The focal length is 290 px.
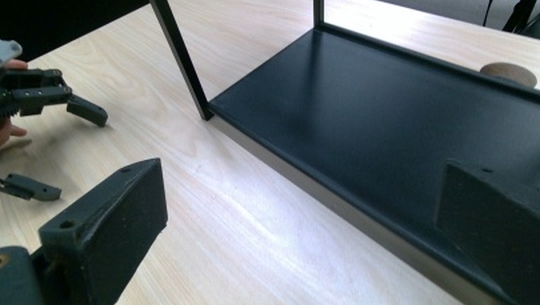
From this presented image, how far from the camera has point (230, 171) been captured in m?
0.264

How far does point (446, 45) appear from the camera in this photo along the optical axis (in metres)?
0.334

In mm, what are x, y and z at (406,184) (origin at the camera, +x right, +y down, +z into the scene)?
(103, 24, 218)

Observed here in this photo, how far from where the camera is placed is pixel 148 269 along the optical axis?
0.213 metres

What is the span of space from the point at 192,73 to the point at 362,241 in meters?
0.203

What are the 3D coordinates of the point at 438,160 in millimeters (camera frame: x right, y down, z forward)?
(134, 6, 228)

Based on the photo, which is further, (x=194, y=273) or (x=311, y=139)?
(x=311, y=139)

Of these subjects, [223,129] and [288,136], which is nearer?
[288,136]

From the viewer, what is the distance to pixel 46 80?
0.962 feet

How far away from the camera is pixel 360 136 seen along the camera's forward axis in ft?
0.830

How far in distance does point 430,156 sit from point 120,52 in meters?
0.430

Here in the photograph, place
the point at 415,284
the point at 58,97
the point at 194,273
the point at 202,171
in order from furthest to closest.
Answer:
the point at 58,97 → the point at 202,171 → the point at 194,273 → the point at 415,284

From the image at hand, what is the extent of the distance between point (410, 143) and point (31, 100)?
35.1cm

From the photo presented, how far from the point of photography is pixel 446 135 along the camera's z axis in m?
0.242

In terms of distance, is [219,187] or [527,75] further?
[527,75]

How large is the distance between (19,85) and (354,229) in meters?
0.334

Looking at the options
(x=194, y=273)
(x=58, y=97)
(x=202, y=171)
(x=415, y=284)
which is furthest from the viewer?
(x=58, y=97)

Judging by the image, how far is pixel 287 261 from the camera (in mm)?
206

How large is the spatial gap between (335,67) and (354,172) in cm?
14.0

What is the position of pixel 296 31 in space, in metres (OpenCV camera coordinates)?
(0.038, -0.170, 0.404)

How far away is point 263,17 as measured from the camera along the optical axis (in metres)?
0.440

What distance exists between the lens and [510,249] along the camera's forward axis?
70 millimetres

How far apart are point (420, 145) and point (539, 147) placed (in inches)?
3.43
